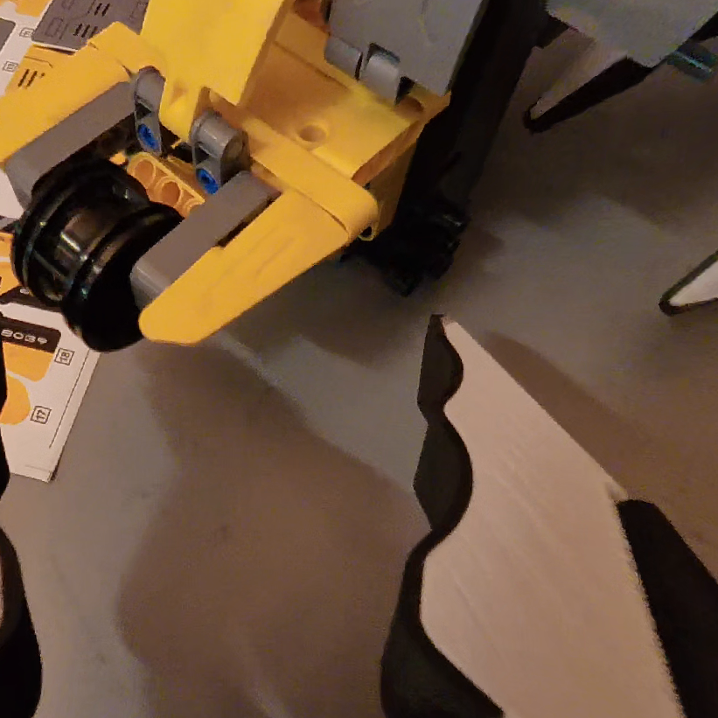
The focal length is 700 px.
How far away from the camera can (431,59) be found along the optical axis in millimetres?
122

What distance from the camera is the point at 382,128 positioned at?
13.7 cm

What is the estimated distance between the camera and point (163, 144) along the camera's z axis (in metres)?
0.131

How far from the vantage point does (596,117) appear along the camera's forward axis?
0.845ft

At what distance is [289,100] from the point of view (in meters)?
0.134

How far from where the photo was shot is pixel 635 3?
11.6 cm

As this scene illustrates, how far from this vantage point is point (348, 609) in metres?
0.163

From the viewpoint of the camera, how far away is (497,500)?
0.305 feet
